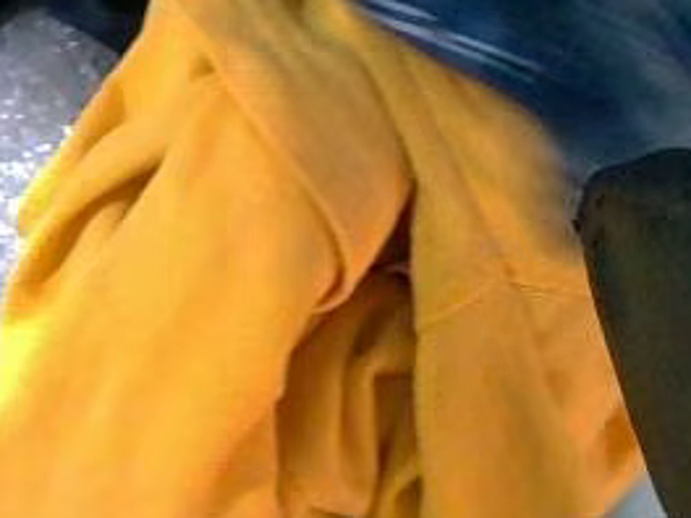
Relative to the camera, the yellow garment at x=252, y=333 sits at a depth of 196 mm.
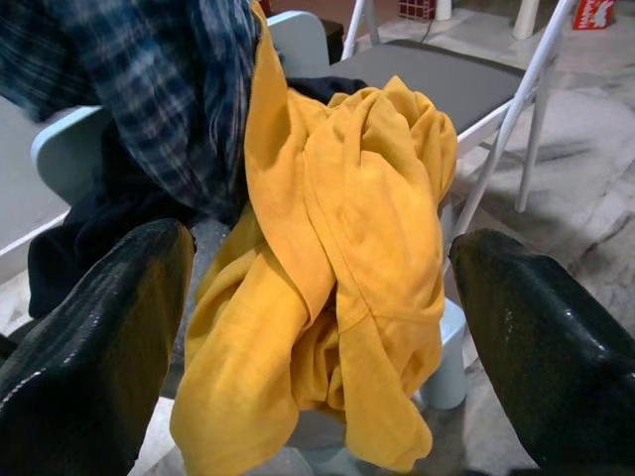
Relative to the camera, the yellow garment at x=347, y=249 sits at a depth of 234 mm.
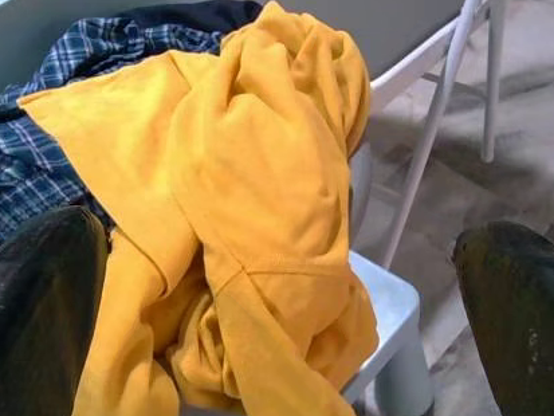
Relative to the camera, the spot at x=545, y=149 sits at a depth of 1157 mm.
